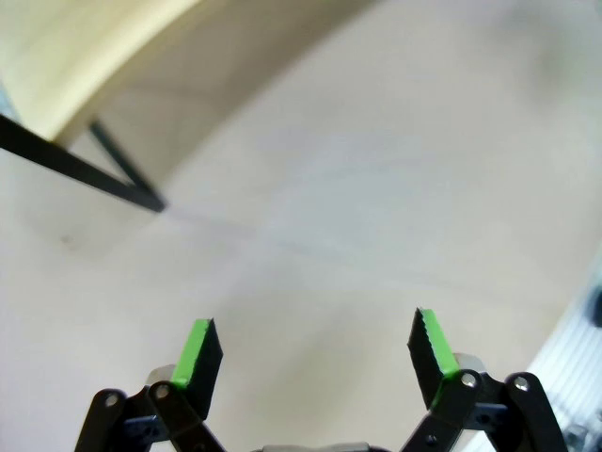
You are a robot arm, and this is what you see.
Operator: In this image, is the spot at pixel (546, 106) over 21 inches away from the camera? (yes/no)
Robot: No
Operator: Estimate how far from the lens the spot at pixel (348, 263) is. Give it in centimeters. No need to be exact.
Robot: About 29 centimeters
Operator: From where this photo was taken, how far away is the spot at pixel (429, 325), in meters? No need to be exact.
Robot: About 0.12 meters
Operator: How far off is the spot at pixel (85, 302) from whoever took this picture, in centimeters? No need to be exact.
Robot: About 26 centimeters
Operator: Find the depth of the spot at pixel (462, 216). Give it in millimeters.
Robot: About 300 millimeters
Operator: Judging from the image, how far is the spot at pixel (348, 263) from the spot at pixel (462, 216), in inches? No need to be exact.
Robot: About 5 inches
